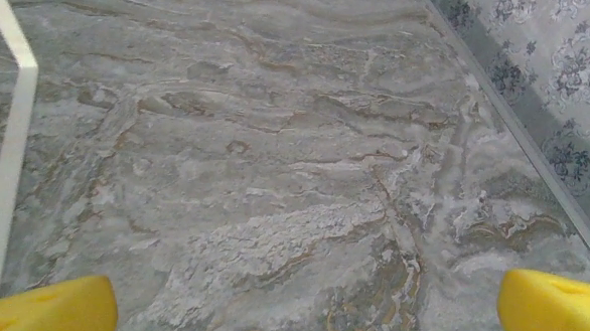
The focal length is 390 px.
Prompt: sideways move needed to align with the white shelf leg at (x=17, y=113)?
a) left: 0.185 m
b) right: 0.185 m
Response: a)

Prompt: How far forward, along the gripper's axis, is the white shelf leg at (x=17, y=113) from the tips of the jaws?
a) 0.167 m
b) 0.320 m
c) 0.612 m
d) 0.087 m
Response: a)

